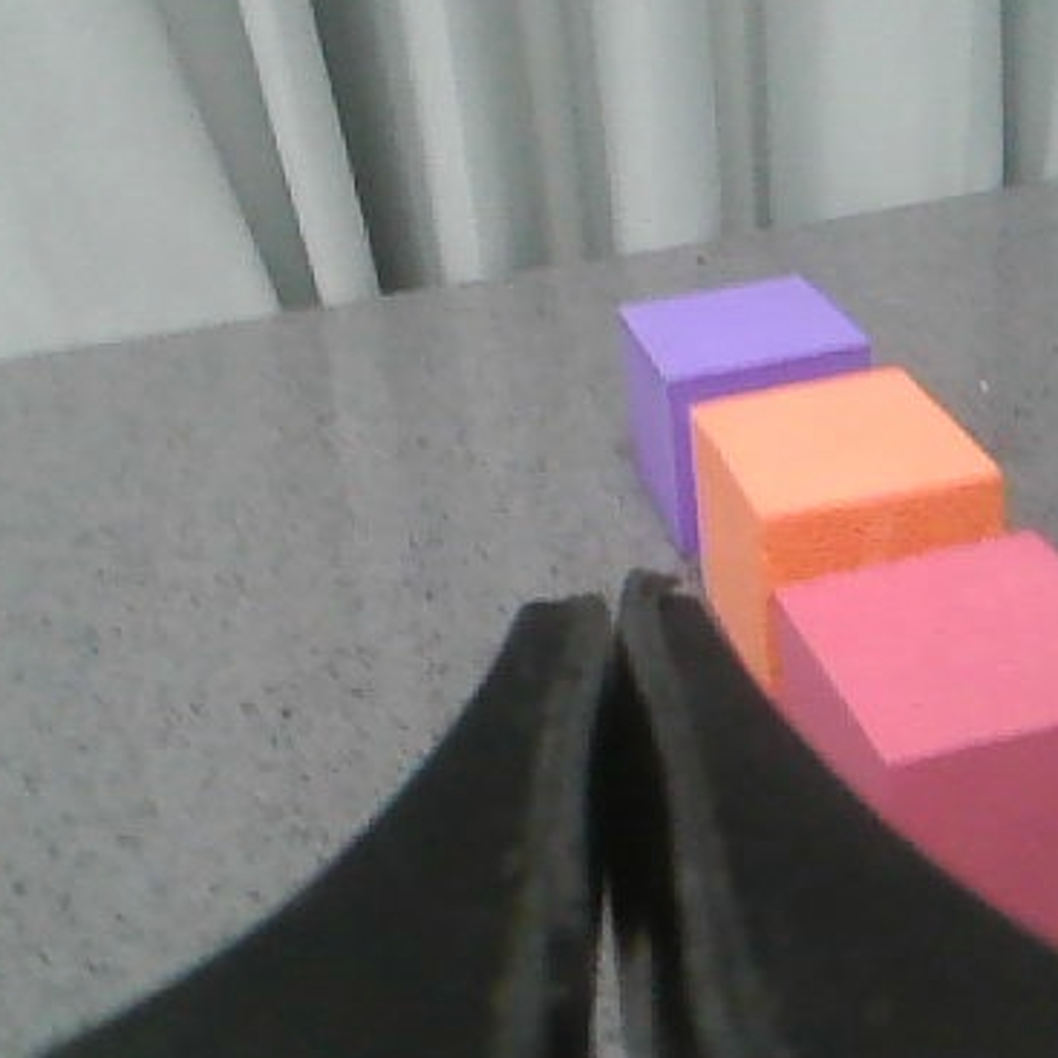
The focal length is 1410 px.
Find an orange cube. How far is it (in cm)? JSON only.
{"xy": [846, 471], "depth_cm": 33.3}
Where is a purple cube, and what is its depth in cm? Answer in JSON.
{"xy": [768, 332], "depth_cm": 41.6}
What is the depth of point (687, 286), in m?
0.618
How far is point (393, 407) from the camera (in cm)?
53.8
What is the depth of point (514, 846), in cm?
7.8
